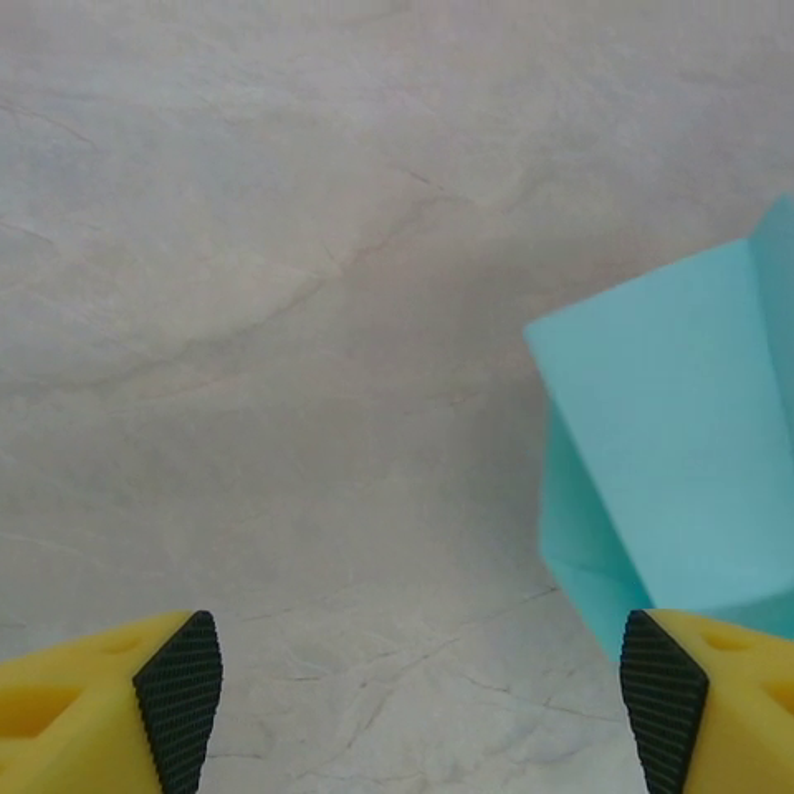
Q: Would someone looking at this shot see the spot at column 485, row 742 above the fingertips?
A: No
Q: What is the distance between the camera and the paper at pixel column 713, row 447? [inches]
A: 7.1 inches
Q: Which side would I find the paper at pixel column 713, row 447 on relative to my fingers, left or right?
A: Right
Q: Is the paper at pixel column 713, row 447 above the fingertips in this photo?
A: Yes
